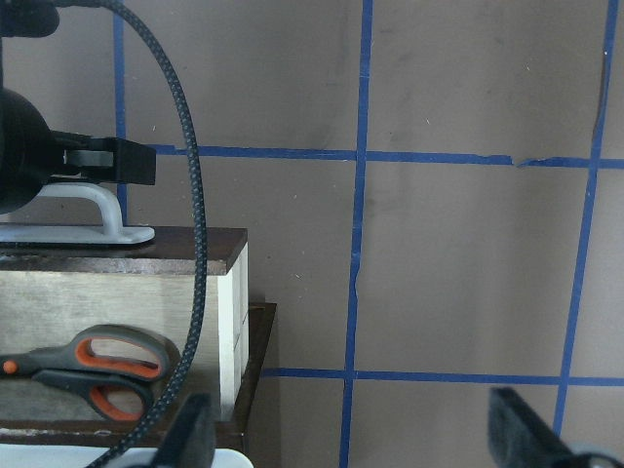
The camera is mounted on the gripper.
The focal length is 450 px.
**Question:** Please tell me the depth of the point at [154, 131] as seen from the camera.
a) 0.240 m b) 0.874 m c) 0.458 m
**Answer:** c) 0.458 m

**Question:** distance the point at [207, 91] and the scissors located at [92, 367]
a) 0.058 m b) 0.126 m c) 0.275 m d) 0.602 m
**Answer:** c) 0.275 m

**Question:** camera to the scissors located at [92, 367] distance pls
a) 0.326 m b) 0.548 m
**Answer:** a) 0.326 m

**Question:** Estimate depth: the drawer located at [234, 313].
a) 0.081 m b) 0.159 m c) 0.312 m d) 0.042 m
**Answer:** c) 0.312 m

**Question:** The point at [46, 221] vs the point at [88, 393]: how much deeper into the scene is the first?
a) 0.150 m b) 0.265 m c) 0.466 m d) 0.085 m
**Answer:** a) 0.150 m

**Question:** In this picture, how far from the camera is the point at [207, 91]?
a) 0.184 m b) 0.288 m c) 0.451 m
**Answer:** c) 0.451 m

**Question:** Pick the farther one: the point at [74, 449] or the point at [341, 32].
a) the point at [74, 449] b) the point at [341, 32]
**Answer:** b) the point at [341, 32]

